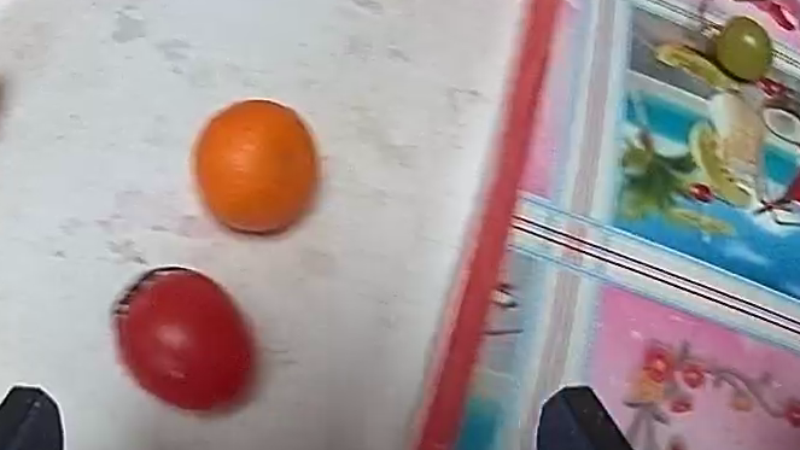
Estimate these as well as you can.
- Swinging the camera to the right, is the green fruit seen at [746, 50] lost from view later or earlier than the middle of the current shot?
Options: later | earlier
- later
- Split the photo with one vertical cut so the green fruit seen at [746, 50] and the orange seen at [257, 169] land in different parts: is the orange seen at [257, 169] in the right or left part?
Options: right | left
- left
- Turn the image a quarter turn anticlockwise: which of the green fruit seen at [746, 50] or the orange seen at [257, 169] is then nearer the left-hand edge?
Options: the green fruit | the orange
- the green fruit
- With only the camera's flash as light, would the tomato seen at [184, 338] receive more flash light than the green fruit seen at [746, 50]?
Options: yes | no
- yes
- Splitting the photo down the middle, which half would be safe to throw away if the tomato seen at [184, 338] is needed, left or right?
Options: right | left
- right
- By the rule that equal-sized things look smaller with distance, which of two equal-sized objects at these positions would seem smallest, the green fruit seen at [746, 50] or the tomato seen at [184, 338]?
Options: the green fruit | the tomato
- the green fruit
